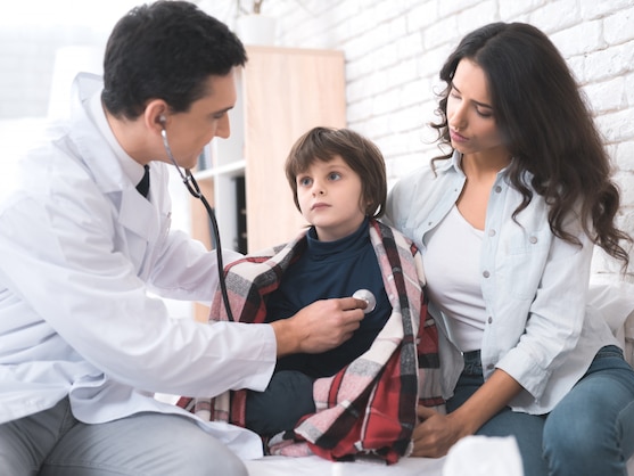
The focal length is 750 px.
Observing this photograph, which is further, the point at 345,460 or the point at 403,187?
the point at 403,187

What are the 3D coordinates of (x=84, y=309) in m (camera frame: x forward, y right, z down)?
(1.21, -0.37, 0.11)

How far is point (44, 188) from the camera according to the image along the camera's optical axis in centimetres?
124

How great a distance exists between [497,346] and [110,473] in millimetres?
740

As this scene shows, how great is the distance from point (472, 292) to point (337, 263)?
0.28 m

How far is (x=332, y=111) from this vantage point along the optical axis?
9.39 ft

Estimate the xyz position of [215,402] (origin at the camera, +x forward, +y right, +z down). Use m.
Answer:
(1.37, -0.18, 0.30)

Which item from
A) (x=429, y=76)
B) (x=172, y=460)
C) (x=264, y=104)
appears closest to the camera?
(x=172, y=460)

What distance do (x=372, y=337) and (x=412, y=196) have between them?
0.36 metres

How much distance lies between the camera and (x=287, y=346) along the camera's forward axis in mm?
1360

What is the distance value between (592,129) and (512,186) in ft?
0.64

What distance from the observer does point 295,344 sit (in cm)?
137

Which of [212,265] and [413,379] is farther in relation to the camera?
[212,265]

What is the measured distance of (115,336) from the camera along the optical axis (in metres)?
1.21

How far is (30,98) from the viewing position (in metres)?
3.18

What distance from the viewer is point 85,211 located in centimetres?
127

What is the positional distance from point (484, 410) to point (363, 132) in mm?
1512

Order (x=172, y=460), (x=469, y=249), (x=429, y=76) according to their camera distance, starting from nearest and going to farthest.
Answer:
1. (x=172, y=460)
2. (x=469, y=249)
3. (x=429, y=76)

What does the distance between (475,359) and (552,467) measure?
31cm

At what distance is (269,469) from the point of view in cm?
130

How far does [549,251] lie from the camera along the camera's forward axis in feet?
4.75

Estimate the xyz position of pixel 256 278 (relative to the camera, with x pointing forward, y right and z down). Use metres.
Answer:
(1.48, -0.12, 0.08)
